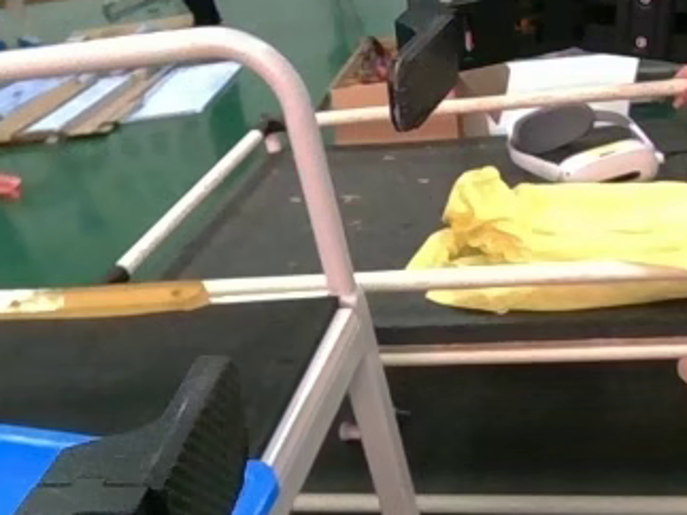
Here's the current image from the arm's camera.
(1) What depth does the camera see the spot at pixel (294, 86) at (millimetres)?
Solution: 787 mm, roughly.
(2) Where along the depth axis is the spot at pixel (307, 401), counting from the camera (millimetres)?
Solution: Around 706 mm.
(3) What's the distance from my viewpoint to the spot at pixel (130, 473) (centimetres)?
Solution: Maybe 12 cm.
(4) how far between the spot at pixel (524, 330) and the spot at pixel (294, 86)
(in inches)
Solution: Somewhere around 14 in.
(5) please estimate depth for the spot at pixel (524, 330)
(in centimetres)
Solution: 97 cm, roughly.
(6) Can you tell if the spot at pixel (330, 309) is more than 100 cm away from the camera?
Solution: Nope
